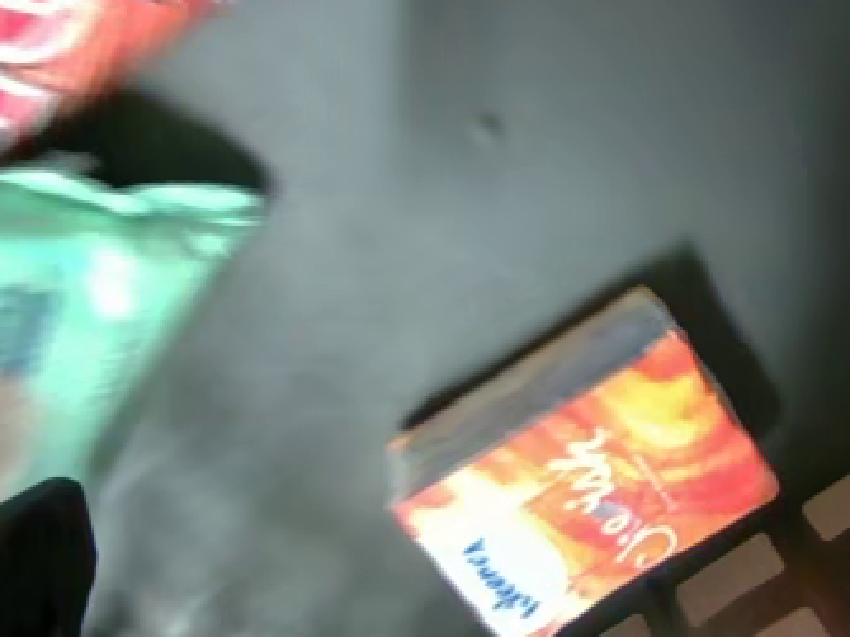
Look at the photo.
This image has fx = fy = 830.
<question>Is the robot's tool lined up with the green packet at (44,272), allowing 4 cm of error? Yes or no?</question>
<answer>no</answer>
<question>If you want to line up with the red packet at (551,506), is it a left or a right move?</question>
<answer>right</answer>
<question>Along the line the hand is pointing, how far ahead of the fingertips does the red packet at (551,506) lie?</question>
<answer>6.6 cm</answer>
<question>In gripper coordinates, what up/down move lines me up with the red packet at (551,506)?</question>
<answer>6.2 cm down</answer>
